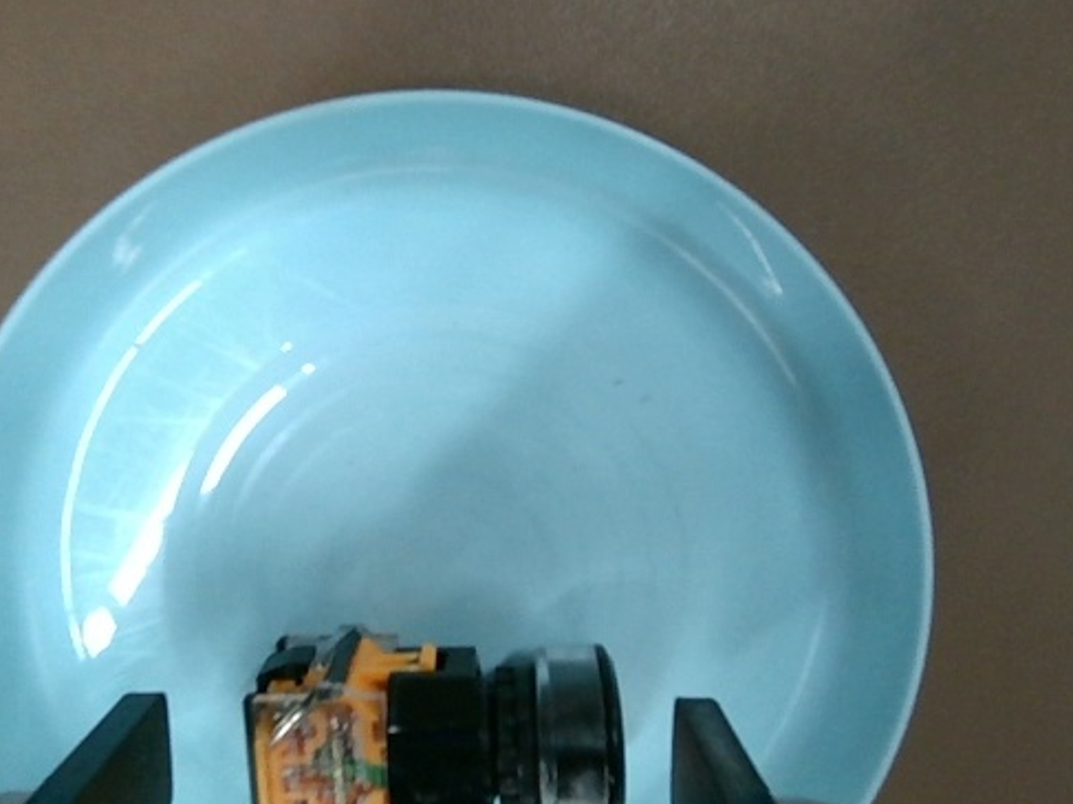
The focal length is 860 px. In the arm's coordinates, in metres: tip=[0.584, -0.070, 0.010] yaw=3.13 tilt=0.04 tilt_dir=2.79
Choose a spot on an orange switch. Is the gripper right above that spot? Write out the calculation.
Orange switch: at (360, 772)
Spot straight below the gripper: (420, 744)
Error right in the picture ≈ -0.010 m
Error up in the picture ≈ 0.001 m
Picture right, in the arm's axes = (cos(yaw), sin(yaw)) = (cos(3.13), sin(3.13)) = (-1.000, 0.012)
Picture up, in the arm's axes = (-sin(yaw), cos(yaw)) = (-0.012, -1.000)
Move = error right × picture right + error up × picture up = -0.010 × (-1.000, 0.012) + 0.001 × (-0.012, -1.000) = (0.010, -0.001) m
Target = tip + move = (0.584, -0.070) + (0.010, -0.001) = (0.594, -0.071) m
Length of the move = √(0.010² + (-0.001)²) = 0.010 m
Lined up (within 0.02 m)? 0.010 < 0.02, so yes
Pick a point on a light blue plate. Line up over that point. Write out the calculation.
Light blue plate: at (426, 324)
Spot straight below the gripper: (420, 744)
Error right in the picture ≈ 0.003 m
Error up in the picture ≈ 0.080 m
Picture right, in the arm's axes = (cos(yaw), sin(yaw)) = (cos(3.13), sin(3.13)) = (-1.000, 0.012)
Picture up, in the arm's axes = (-sin(yaw), cos(yaw)) = (-0.012, -1.000)
Move = error right × picture right + error up × picture up = 0.003 × (-1.000, 0.012) + 0.080 × (-0.012, -1.000) = (-0.004, -0.080) m
Target = tip + move = (0.584, -0.070) + (-0.004, -0.080) = (0.580, -0.150) m
Length of the move = √((-0.004)² + (-0.080)²) = 0.080 m
Lined up already (within 0.02 m)? 0.080 ≥ 0.02, so no
